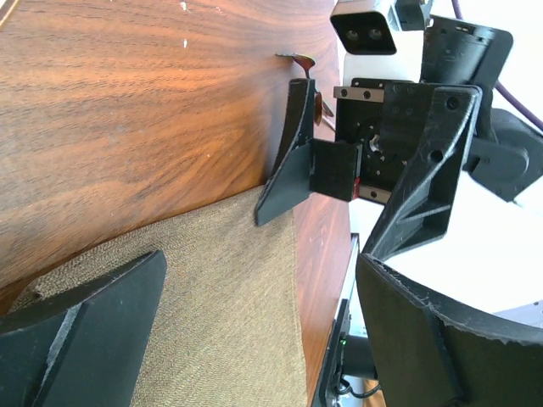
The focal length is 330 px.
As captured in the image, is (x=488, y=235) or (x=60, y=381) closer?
(x=60, y=381)

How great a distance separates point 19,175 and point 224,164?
0.124 m

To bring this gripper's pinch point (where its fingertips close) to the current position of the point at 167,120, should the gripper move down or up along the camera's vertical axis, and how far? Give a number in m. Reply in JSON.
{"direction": "up", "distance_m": 0.067}

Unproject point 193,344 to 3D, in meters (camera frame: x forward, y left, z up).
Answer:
(0.180, 0.045, -0.076)

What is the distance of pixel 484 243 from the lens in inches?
26.70

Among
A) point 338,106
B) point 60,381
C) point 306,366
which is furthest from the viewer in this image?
point 306,366

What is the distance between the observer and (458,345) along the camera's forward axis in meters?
0.067

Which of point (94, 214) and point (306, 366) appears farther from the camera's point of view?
point (306, 366)

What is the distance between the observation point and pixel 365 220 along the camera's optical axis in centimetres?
74.6

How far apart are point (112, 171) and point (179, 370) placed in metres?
0.106

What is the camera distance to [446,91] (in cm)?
19.8

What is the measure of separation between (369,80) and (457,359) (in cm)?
22.8

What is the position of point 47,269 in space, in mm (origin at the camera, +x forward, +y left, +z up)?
(109, 77, -21)

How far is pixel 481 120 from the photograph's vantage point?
0.278m

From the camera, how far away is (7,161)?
0.321ft

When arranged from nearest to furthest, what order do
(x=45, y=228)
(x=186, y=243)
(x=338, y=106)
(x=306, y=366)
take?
1. (x=45, y=228)
2. (x=186, y=243)
3. (x=338, y=106)
4. (x=306, y=366)

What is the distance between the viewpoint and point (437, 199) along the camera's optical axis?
0.747ft

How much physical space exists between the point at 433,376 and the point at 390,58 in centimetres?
22.5

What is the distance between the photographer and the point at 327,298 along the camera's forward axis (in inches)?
19.86

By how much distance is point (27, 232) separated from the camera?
0.338 feet

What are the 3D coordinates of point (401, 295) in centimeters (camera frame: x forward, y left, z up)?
(9.7, -3.7, -2.6)

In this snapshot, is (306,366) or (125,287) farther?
(306,366)

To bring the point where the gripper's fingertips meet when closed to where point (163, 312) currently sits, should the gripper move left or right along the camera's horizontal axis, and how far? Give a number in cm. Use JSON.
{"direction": "left", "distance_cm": 4.6}

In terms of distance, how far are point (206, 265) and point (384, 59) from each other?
19.4cm

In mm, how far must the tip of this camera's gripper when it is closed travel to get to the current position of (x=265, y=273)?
125

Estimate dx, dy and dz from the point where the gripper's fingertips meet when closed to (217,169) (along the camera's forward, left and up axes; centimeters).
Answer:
(5.9, 2.9, 4.8)

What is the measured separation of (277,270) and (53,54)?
22.5 centimetres
